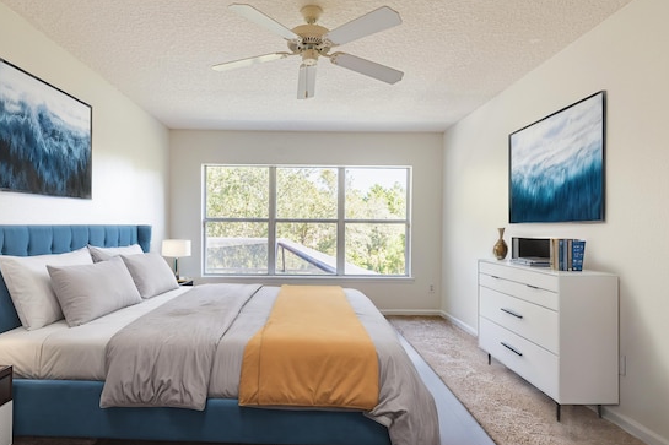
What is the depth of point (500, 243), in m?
3.48
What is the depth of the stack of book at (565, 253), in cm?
252.0
